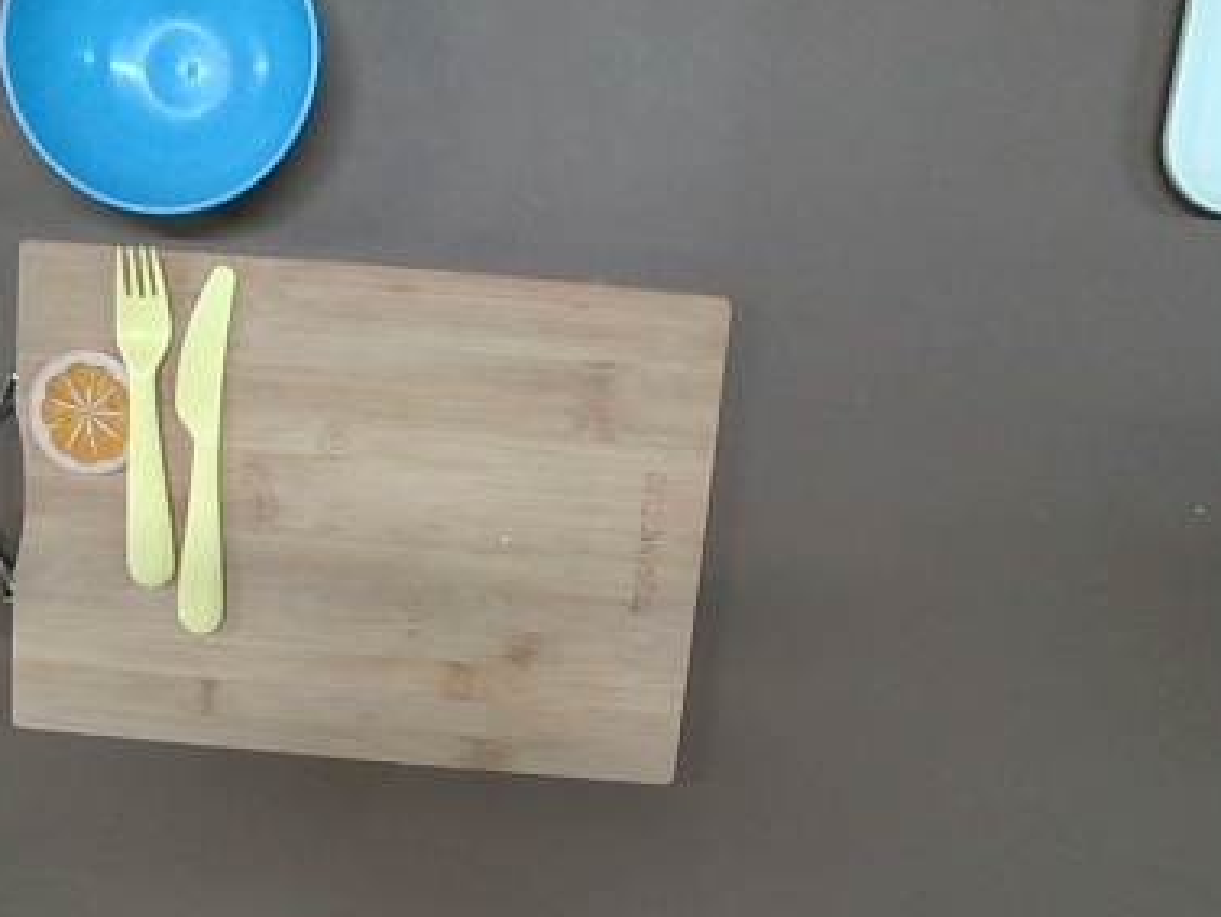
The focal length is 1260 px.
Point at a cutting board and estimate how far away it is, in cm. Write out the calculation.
Location: (438, 523)
Edge pixels: (24, 485), (705, 541)
Span in pixels = sqrt((705 - 24)^2 + (541 - 485)^2) = 683 px
Physical span: about 32.4 cm
Distance = focal length * physical span / span in pixels = 1260 * 32.4 / 683 = 59.8 cm
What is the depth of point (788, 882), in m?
0.639
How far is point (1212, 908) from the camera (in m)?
0.638
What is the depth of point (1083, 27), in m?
0.565
